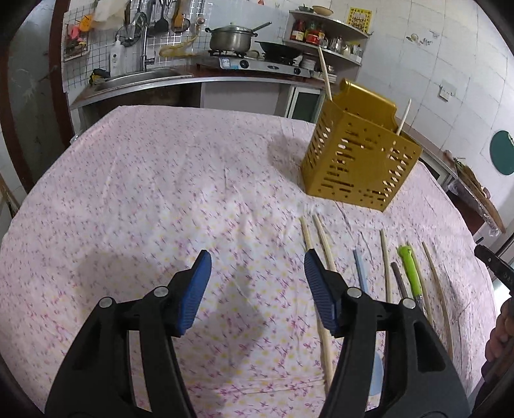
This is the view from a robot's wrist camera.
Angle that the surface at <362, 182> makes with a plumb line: 2 deg
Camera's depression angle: 46 deg
